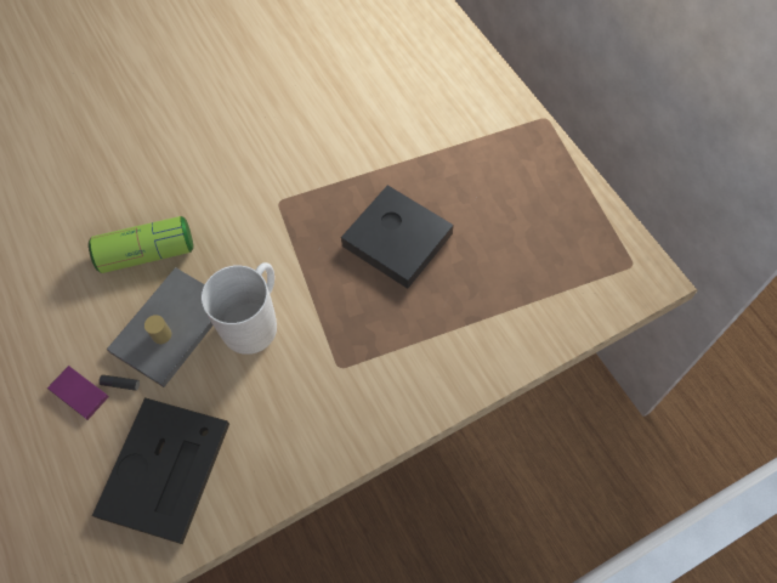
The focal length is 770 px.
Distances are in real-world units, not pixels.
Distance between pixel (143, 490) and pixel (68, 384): 18.3 centimeters
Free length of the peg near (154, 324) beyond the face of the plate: 3.5 centimeters
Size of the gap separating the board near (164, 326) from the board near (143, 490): 2.2 centimeters
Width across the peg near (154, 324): 2.6 centimeters
